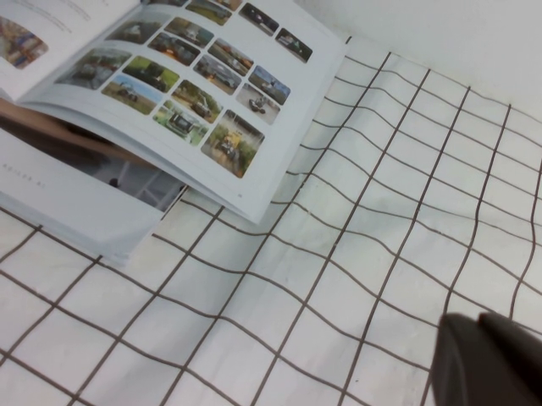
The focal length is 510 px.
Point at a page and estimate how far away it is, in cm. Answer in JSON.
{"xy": [213, 86], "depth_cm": 43.1}
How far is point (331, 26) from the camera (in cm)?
56.4
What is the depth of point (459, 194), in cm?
45.1
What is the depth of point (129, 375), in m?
0.302
